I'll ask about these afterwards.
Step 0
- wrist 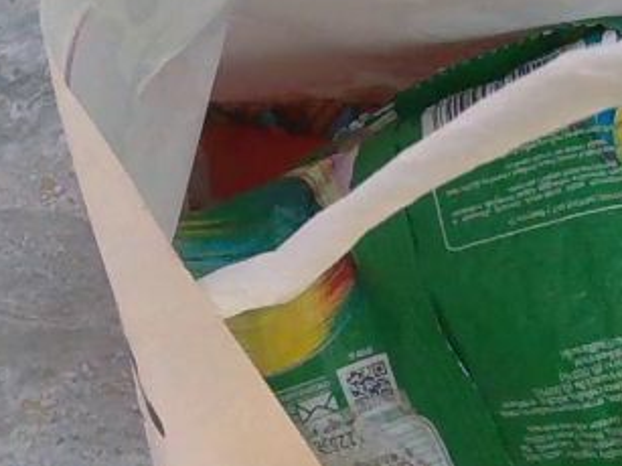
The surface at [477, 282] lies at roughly 5.9 inches from the camera.
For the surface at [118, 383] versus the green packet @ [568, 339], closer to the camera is the green packet @ [568, 339].
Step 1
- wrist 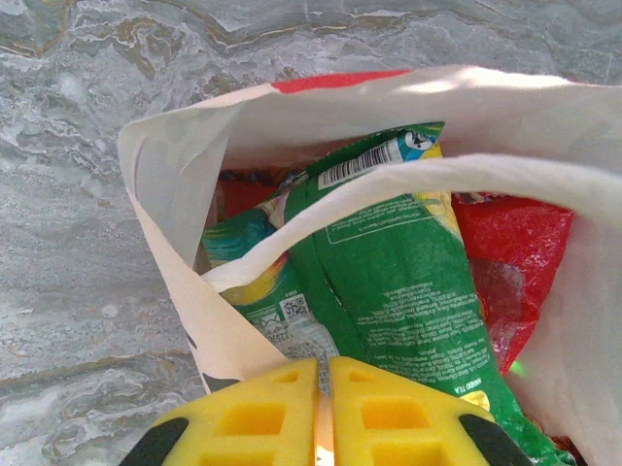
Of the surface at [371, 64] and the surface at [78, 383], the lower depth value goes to the surface at [78, 383].
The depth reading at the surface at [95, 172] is 11.4 inches.
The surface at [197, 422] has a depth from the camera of 2.4 inches.
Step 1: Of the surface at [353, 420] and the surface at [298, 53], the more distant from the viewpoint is the surface at [298, 53].
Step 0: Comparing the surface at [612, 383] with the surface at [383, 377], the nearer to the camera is the surface at [612, 383].
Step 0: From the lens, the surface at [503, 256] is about 5.8 inches away.
